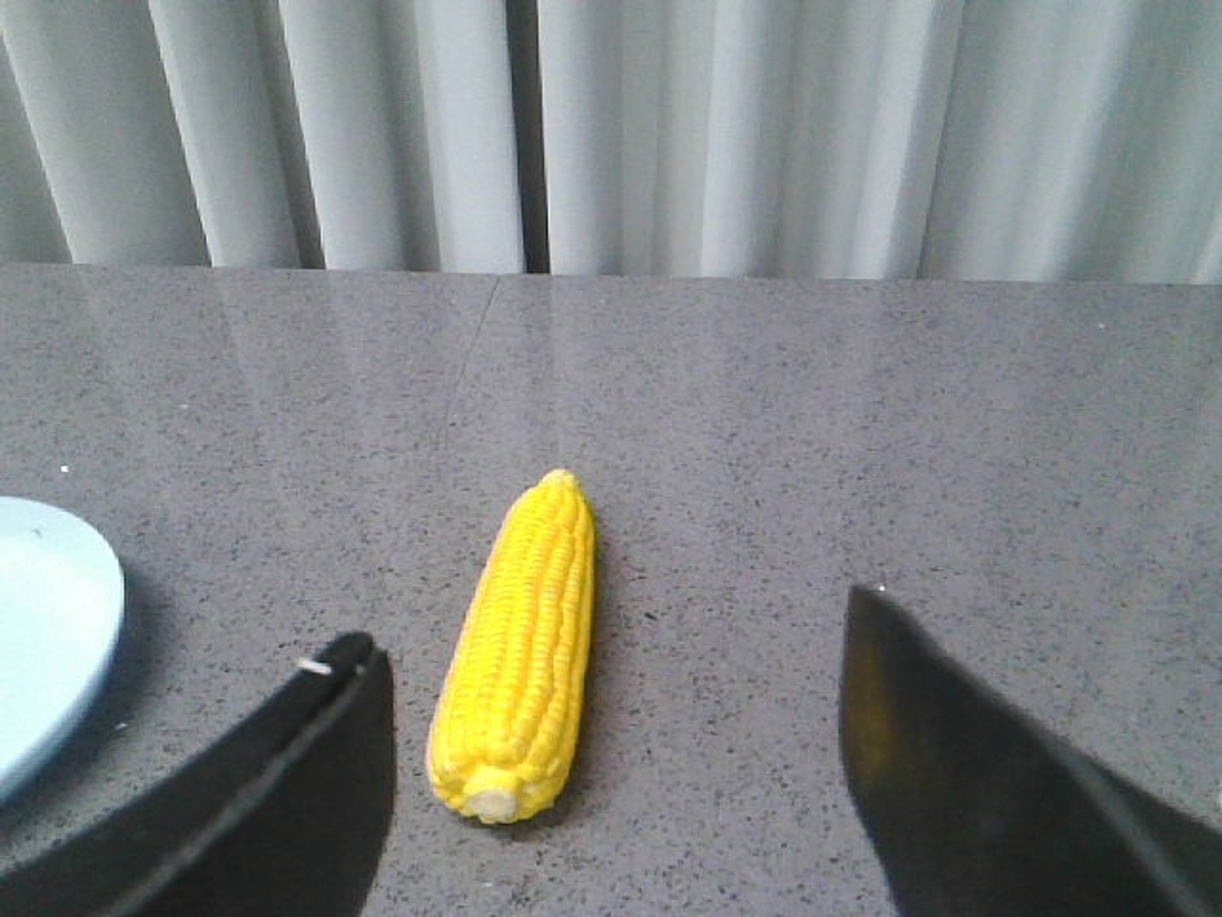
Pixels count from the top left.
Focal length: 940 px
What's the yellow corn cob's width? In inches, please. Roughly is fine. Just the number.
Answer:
2
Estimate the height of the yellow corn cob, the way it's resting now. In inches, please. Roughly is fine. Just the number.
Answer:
2
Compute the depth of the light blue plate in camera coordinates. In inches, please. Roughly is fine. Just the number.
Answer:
16
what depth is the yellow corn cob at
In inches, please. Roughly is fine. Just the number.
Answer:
12
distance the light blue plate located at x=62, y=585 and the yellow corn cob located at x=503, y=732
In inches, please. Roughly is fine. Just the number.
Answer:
9
